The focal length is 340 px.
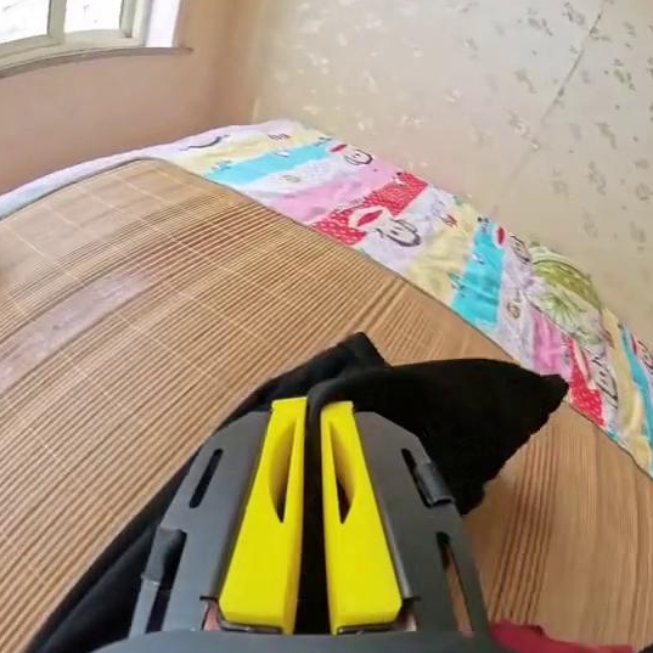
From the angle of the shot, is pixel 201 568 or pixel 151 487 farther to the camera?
pixel 151 487

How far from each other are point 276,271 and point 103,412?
0.319 metres

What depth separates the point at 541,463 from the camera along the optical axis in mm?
410

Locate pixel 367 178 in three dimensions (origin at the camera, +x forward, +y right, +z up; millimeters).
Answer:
(992, 124, 447)

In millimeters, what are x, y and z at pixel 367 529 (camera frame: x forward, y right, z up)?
(66, 10, -44)

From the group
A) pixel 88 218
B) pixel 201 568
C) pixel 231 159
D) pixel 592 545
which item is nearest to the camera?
pixel 201 568

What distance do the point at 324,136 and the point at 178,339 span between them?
1.104m

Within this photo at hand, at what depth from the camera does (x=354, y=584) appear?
53 mm

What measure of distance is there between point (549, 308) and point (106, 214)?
0.993m

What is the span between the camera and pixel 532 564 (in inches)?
11.56

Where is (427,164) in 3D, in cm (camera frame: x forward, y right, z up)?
(113.9, 35.2, 58.1)

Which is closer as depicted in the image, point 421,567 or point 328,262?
point 421,567

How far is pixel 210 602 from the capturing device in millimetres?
48

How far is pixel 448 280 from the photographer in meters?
0.679

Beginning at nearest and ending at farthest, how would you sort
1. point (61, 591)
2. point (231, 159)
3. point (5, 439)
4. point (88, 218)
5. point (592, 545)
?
point (61, 591), point (5, 439), point (592, 545), point (88, 218), point (231, 159)

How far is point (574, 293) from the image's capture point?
845 millimetres

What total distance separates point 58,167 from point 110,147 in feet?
0.684

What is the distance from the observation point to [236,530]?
6.3 centimetres

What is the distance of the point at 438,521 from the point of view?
0.222 feet

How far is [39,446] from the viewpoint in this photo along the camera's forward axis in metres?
0.235

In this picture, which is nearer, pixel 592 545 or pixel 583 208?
pixel 592 545

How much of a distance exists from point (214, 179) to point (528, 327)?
29.46 inches

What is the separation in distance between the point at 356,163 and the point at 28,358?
1.045m
